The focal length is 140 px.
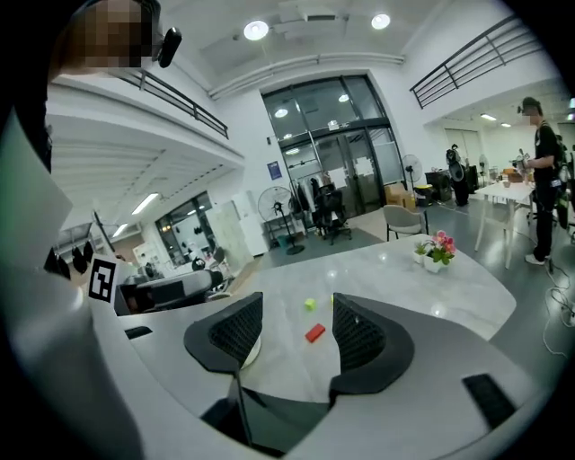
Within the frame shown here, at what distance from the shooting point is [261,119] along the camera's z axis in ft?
10.247

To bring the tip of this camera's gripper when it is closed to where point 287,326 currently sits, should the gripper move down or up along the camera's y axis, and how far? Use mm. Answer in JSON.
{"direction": "down", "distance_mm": 296}

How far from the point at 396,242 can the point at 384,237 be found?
1845 millimetres

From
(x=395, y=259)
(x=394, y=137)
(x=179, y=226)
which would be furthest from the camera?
(x=179, y=226)

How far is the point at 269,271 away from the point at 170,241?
19.410 feet

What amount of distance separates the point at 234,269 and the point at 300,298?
148.19 inches

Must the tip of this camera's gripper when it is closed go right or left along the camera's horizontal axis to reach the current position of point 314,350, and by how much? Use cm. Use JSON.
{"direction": "right", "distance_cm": 6.5}

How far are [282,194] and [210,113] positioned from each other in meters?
2.799

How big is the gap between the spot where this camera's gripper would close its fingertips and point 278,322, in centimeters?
46.1

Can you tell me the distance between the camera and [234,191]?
3630mm

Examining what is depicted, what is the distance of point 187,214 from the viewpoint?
426.8 centimetres

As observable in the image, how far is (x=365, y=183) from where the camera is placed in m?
3.657

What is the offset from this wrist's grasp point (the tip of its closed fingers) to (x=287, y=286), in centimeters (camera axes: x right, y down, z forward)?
(-2.6, 23.5, 54.9)

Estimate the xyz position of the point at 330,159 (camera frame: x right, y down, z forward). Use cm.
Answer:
(101.8, -199.7, 357.4)

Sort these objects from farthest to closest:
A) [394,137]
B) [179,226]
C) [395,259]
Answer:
[179,226] > [394,137] > [395,259]

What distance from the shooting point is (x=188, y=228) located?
436.8cm

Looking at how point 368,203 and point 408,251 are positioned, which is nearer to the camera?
point 408,251

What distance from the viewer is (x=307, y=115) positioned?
332.0 centimetres

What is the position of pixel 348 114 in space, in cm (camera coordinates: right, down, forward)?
(162.8, -349.3, 324.6)

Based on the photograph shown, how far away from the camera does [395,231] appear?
1.440 meters

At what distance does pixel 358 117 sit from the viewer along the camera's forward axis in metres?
3.208

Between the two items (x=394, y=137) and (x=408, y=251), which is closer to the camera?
(x=408, y=251)

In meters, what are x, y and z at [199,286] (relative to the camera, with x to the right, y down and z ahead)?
(-0.115, 0.069, 0.137)

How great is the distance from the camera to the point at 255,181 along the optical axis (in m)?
3.532

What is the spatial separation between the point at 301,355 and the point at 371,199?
4.340 metres

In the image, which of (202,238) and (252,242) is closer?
(252,242)

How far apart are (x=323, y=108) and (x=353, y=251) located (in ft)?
14.913
